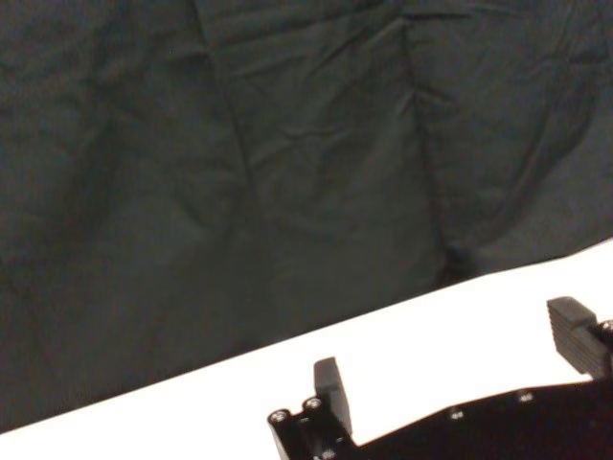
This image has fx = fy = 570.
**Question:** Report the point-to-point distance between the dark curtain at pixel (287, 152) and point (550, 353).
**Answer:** About 252 millimeters.

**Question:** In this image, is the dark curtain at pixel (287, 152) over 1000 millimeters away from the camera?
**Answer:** Nope.

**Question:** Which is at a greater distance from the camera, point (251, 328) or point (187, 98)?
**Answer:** Point (251, 328).

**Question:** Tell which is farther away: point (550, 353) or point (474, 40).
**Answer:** Point (474, 40).

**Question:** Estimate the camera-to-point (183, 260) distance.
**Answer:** About 489 millimeters.

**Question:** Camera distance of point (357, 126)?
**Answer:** About 500 millimeters.

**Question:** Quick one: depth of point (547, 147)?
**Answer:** About 533 millimeters.

